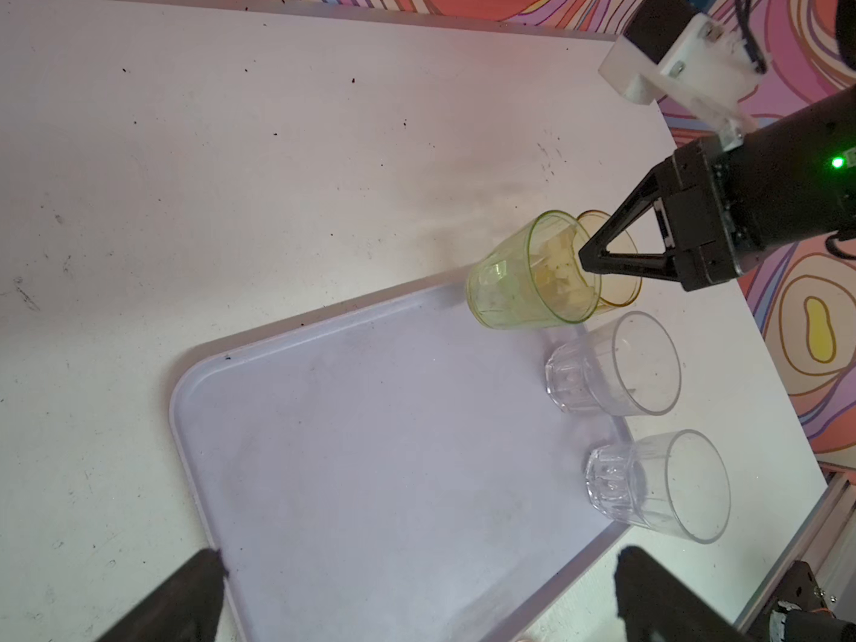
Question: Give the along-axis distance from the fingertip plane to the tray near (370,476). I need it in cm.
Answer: roughly 17.1 cm

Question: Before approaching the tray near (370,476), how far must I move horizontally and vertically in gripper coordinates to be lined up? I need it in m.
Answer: left by 0.034 m / down by 0.135 m

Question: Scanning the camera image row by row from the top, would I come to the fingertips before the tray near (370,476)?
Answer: no

